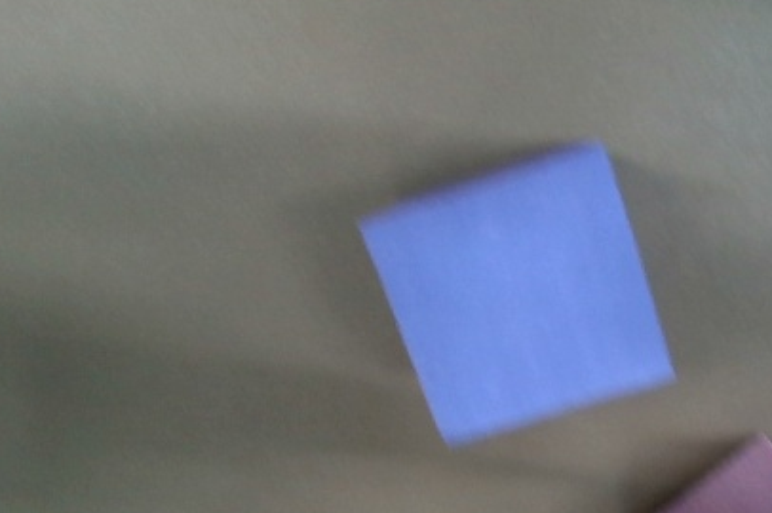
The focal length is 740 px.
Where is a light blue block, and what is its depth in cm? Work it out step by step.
Pixel: (510, 268)
Opposite edges: (402, 336), (639, 257)
Span in pixels = sqrt((639 - 402)^2 + (336 - 257)^2) = 250 px
Real span ≈ 5.9 cm
Depth = focal length * real span / span in pixels = 740 * 5.9 / 250 = 17.5 cm
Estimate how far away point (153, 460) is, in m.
0.25
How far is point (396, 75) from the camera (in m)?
0.22
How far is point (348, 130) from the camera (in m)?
0.23
